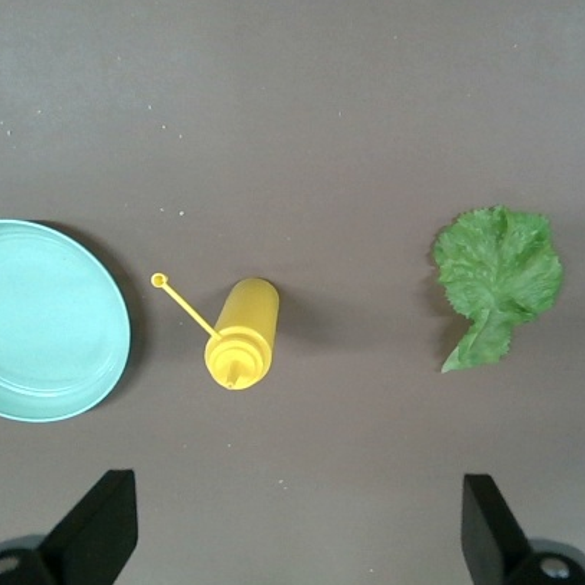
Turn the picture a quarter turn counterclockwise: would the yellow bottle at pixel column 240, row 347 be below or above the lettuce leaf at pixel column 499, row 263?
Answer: below
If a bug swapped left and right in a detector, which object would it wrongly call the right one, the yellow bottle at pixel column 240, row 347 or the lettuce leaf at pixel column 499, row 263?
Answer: the yellow bottle
